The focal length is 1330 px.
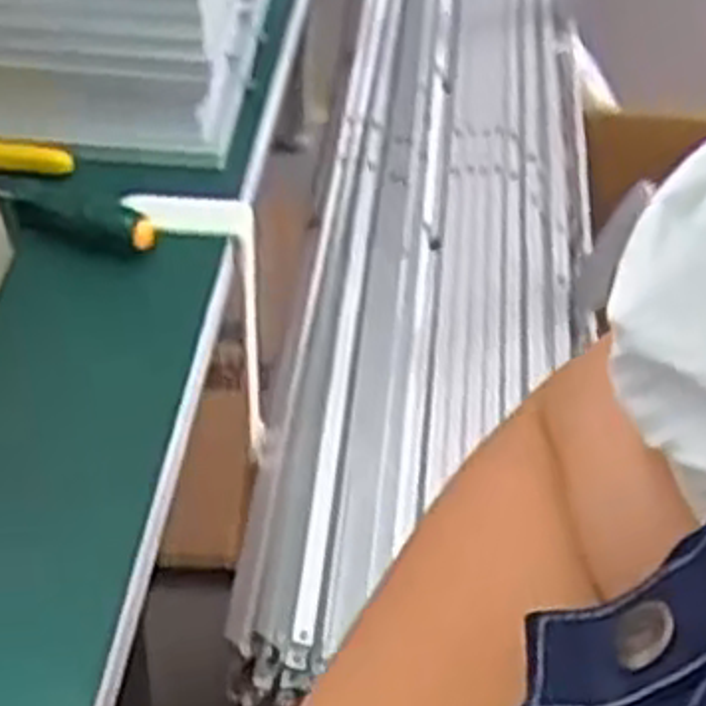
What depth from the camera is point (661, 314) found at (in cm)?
28.2

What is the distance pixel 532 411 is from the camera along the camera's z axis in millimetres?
397

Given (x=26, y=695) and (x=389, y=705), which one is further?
(x=26, y=695)

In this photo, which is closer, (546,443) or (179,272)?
(546,443)

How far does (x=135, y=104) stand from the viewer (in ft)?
2.073

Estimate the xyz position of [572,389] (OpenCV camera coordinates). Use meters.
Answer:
(0.064, 0.011, 0.396)

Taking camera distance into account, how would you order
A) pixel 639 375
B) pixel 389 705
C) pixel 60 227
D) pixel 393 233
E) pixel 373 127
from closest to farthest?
pixel 639 375 → pixel 389 705 → pixel 60 227 → pixel 393 233 → pixel 373 127

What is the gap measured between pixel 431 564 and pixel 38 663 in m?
0.265

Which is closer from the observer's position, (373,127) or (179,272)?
(179,272)

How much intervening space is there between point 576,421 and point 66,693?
0.999ft

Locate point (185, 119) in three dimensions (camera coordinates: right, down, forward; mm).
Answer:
(-78, -108, 626)

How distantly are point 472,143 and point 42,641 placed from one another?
1.718 ft

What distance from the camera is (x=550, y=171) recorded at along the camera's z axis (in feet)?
3.075

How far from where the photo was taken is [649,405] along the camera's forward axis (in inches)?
11.77

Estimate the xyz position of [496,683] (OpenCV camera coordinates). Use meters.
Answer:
(0.041, 0.094, 0.376)

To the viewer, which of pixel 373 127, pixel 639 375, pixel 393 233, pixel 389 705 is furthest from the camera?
pixel 373 127

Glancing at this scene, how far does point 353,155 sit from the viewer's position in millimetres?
908

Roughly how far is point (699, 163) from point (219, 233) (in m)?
0.318

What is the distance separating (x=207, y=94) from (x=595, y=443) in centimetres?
30.3

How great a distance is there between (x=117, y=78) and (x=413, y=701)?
359mm

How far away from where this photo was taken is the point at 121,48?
61.1 centimetres

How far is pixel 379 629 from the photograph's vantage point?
0.374 meters

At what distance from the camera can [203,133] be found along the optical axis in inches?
24.91
